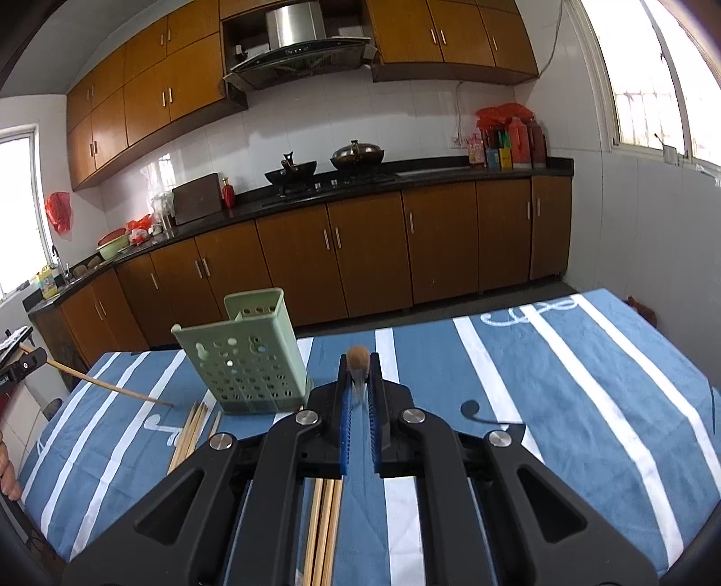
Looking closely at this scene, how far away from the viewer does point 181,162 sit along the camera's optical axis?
63.92 inches

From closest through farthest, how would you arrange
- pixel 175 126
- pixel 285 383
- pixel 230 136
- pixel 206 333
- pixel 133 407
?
1. pixel 206 333
2. pixel 285 383
3. pixel 133 407
4. pixel 175 126
5. pixel 230 136

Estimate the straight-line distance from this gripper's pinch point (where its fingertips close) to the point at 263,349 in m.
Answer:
0.182

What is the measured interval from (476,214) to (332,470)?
153.8 centimetres

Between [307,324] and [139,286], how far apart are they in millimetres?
1182

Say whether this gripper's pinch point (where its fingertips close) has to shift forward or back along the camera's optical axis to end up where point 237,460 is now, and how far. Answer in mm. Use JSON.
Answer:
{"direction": "back", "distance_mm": 67}

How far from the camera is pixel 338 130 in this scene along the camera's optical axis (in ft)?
5.404

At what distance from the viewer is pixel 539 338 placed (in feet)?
1.179

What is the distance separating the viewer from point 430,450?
0.063m

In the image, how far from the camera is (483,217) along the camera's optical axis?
4.564ft

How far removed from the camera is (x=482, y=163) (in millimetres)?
1669

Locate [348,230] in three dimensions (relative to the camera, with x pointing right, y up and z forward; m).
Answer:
(-0.059, 0.317, 1.387)

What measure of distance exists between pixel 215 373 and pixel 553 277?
6.930 ft

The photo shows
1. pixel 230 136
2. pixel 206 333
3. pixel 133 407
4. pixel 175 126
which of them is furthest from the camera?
pixel 230 136

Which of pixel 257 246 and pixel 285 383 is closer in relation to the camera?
pixel 285 383

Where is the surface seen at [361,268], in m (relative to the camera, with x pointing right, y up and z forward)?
(0.005, 0.129, 1.482)

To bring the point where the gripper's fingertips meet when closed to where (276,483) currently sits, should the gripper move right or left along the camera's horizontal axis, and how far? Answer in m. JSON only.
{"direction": "left", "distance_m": 0.021}

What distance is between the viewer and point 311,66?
1.291m

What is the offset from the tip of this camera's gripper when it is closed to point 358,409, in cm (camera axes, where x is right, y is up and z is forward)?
(-0.3, -10.3, 18.1)

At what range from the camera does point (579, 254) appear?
4.585 ft

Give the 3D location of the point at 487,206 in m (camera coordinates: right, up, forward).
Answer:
(0.701, 0.474, 1.363)

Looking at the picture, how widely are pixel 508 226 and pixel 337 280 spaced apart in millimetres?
1030

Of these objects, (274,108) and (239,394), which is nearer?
(239,394)

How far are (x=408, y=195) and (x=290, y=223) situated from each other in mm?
608

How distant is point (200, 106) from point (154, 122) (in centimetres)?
37.4

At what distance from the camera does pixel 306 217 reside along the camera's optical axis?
1343 mm
